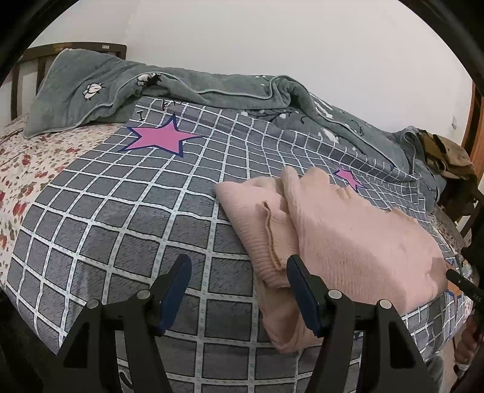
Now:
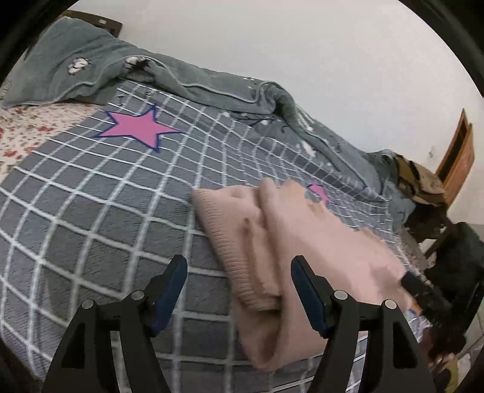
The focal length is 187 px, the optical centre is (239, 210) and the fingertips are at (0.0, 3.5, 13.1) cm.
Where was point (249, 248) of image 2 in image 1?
[269, 232]
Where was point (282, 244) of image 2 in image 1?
[301, 227]
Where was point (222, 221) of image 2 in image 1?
[244, 210]
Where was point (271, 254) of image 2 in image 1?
[292, 235]
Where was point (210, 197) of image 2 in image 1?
[232, 190]
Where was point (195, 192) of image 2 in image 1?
[219, 187]
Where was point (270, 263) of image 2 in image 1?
[291, 243]
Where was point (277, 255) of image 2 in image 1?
[298, 236]
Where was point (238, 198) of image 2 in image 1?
[259, 188]
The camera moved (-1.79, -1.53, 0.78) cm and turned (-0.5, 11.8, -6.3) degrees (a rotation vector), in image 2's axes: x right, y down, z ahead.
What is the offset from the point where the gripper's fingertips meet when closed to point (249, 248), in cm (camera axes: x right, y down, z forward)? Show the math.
Match in image 1: (269, 232)
Lens distortion: small
With the camera's turn undone = (269, 232) rotated by (0.5, -11.8, 6.3) degrees = (228, 231)
Parallax in x = 228 - 249 = -21 px
Pixels from centre = 228 - 239 = -11 px
Depth = (focal length * move right - pixels from centre * move ahead) / parallax = (187 * (-1.79) - (-11) * 0.78) / (-21) = (-334.73 - (-8.58)) / (-21) = -326.15 / (-21) = 15.5 cm
Right of the camera = (x - centre x) * depth / focal length = (249 - 239) * 15.5 / 187 = 0.8 cm
Down from the camera = (y - centre y) * depth / focal length = (248 - 210) * 15.5 / 187 = 3.1 cm
From the fingertips = (right, down, depth) - fingertips = (0.8, 3.1, 15.5) - (0.0, 3.5, 13.1) = (0.8, -0.4, 2.4) cm
Between the fingers? no
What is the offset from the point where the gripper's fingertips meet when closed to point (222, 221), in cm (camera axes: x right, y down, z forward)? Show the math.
Match in image 1: (244, 210)
Lens distortion: small
With the camera's turn undone = (244, 210) rotated by (0.5, -11.8, 6.3) degrees = (205, 207)
Parallax in x = 205 - 222 = -17 px
Pixels from centre = 205 - 239 = -34 px
Depth = (focal length * move right - pixels from centre * move ahead) / parallax = (187 * (-1.79) - (-34) * 0.78) / (-17) = (-334.73 - (-26.52)) / (-17) = -308.21 / (-17) = 18.1 cm
Right of the camera = (x - centre x) * depth / focal length = (222 - 239) * 18.1 / 187 = -1.6 cm
Down from the camera = (y - centre y) * depth / focal length = (221 - 210) * 18.1 / 187 = 1.1 cm
From the fingertips = (right, down, depth) - fingertips = (-1.6, 1.1, 18.1) - (0.0, 3.5, 13.1) = (-1.6, -2.4, 5.0) cm
Between the fingers? no
